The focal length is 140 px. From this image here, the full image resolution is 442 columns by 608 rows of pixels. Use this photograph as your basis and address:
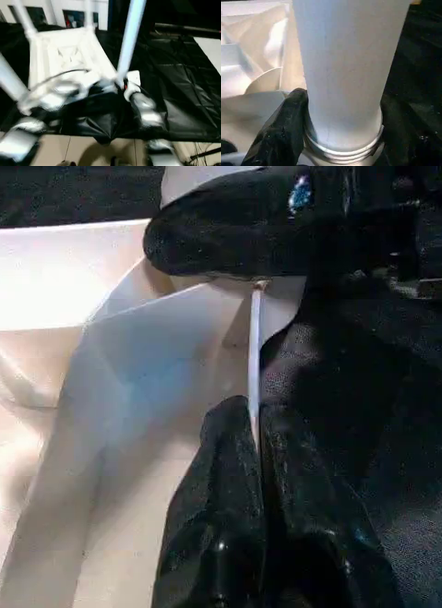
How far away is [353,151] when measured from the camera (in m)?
0.08

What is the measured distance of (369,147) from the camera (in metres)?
0.08

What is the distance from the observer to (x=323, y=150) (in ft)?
0.26

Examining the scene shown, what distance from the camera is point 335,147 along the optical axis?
0.255 ft

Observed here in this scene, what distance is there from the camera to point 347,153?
0.08m

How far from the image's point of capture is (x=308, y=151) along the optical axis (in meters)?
0.09

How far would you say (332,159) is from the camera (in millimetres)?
79
